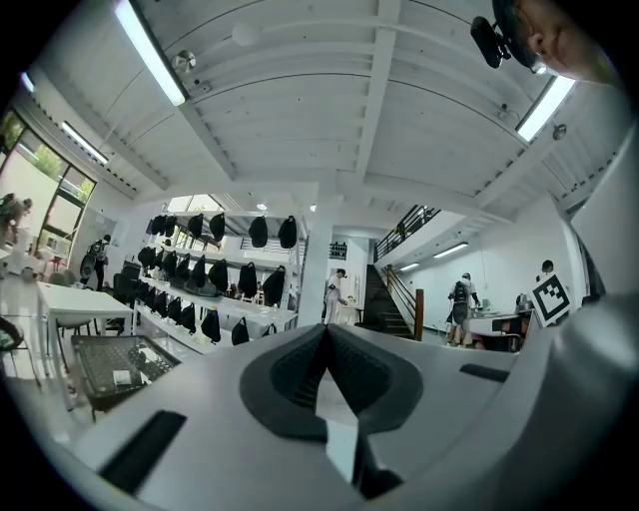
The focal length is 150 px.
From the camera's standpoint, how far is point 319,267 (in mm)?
1584

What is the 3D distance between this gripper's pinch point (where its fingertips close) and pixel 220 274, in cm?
122.8

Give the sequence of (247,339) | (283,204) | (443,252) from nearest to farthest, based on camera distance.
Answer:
(247,339)
(443,252)
(283,204)

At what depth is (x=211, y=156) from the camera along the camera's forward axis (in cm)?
146.8

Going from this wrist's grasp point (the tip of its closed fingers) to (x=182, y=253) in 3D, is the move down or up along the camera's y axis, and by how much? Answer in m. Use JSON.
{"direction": "up", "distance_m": 0.058}

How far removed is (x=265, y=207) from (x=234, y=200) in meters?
1.451

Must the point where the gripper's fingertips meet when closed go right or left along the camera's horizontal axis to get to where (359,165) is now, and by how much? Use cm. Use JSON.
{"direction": "right", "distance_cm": 46.1}

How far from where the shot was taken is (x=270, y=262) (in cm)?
111.0

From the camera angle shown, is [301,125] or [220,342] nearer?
[220,342]

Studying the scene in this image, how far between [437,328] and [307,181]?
17.475ft

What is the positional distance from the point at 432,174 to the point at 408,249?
2.978 metres

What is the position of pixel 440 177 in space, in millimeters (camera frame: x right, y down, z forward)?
(1646, -1052, 1621)

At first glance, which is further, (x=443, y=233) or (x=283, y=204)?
(x=283, y=204)

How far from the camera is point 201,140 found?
121.8cm

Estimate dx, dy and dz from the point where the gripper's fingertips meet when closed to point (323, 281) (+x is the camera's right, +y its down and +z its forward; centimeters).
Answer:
(2.5, 24.3, 144.4)

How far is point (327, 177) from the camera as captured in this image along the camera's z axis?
187.5 centimetres

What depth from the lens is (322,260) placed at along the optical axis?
63.24 inches

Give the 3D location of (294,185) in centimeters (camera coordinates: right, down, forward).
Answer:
(-36.4, -93.5, 194.0)

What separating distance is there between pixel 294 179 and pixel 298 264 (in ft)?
4.072

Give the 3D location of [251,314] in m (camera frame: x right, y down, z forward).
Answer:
(-0.519, 0.458, 1.023)

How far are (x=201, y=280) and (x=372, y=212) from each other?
24.257ft

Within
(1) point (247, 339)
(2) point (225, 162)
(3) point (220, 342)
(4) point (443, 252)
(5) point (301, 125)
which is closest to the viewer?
(1) point (247, 339)

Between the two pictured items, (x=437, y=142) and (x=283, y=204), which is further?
(x=283, y=204)

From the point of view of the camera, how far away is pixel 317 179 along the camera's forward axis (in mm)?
1875

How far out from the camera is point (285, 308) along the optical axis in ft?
3.355

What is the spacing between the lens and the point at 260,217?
3.811 ft

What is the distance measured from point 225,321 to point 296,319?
2.721m
